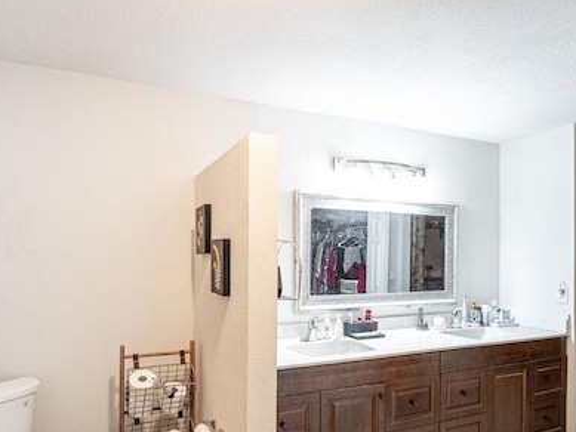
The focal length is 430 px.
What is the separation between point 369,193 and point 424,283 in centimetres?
84

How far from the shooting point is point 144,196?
247cm

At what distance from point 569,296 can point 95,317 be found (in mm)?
3234

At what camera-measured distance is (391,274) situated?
322 cm

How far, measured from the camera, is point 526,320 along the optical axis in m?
3.49

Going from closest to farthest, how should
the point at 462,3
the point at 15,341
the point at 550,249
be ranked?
the point at 462,3 < the point at 15,341 < the point at 550,249

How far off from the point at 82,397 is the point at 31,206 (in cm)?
105

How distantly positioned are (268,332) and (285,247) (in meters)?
1.16

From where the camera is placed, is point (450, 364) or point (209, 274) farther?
point (450, 364)

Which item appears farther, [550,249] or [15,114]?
[550,249]

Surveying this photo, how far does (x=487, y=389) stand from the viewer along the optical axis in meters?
2.74

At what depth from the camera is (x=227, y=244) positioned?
6.22 feet

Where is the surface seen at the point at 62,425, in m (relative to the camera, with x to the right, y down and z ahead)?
(-1.20, 1.12, 2.18)

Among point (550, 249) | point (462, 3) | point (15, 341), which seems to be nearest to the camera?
point (462, 3)

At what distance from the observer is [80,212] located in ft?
7.62

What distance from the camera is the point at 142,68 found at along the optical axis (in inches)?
91.7

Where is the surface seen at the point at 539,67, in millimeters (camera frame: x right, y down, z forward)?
(1280, -747, 2334)

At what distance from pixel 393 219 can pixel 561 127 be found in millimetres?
1426

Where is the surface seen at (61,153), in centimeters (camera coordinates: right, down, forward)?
(-121, -33, 231)

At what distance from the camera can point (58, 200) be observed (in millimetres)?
2281

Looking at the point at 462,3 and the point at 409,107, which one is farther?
the point at 409,107

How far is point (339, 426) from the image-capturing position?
87.4 inches

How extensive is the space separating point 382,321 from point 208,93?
6.51ft
